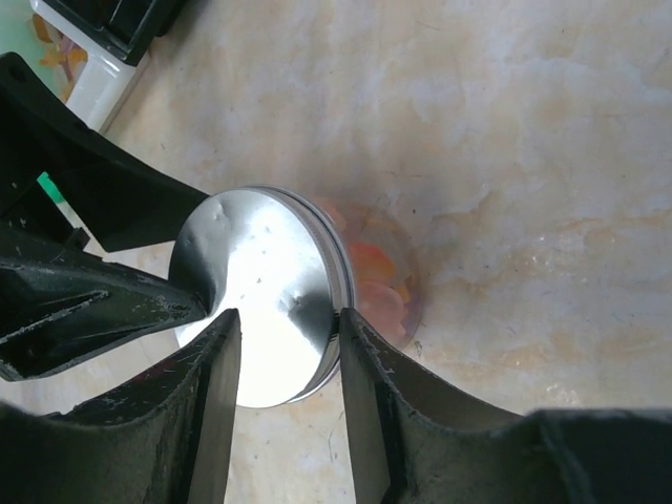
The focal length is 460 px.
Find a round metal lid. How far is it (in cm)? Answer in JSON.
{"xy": [260, 259], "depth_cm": 16.1}
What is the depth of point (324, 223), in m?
0.16
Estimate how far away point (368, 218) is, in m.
0.21
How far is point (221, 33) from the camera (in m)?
0.28
